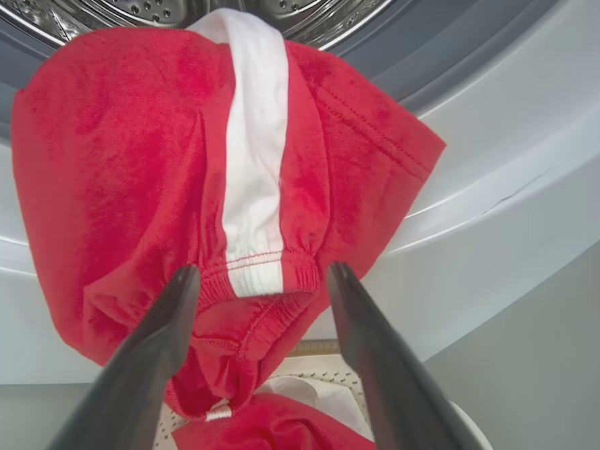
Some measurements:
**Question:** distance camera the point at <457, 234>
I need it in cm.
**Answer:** 21.5

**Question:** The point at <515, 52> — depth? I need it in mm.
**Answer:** 156

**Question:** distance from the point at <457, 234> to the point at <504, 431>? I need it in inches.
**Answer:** 16.0

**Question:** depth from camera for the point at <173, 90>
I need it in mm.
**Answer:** 134

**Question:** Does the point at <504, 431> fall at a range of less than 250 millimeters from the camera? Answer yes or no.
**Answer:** No

